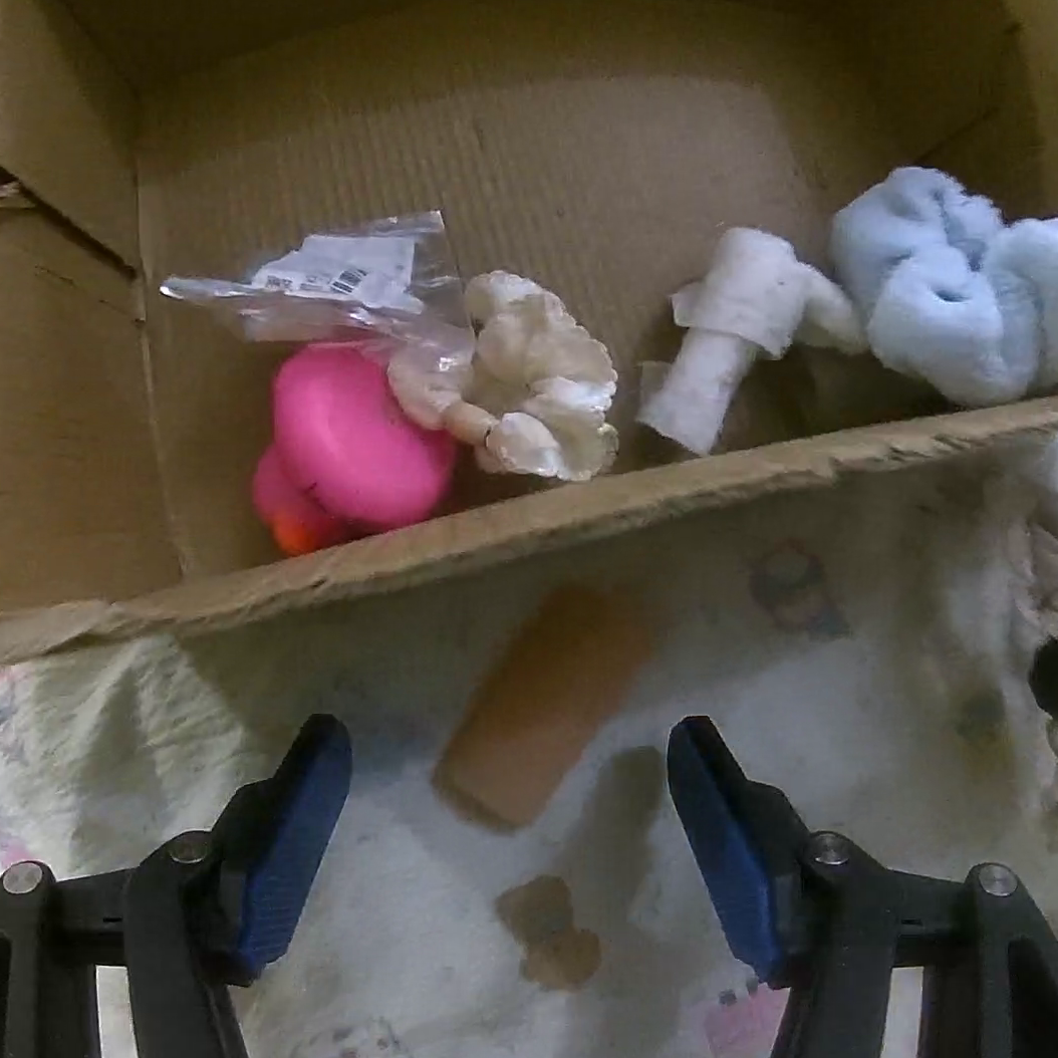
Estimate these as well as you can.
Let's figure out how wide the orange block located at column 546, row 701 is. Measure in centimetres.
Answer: roughly 2.6 centimetres
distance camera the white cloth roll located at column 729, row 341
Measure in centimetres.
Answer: Roughly 12.9 centimetres from the viewpoint.
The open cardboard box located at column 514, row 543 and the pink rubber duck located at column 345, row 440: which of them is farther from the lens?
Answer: The pink rubber duck lies farther out.
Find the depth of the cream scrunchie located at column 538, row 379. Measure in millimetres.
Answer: The camera is 109 millimetres from the cream scrunchie located at column 538, row 379.
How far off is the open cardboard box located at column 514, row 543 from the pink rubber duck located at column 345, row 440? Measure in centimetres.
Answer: They're about 6.7 centimetres apart.
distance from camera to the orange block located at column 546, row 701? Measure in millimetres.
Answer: It's about 127 millimetres away.
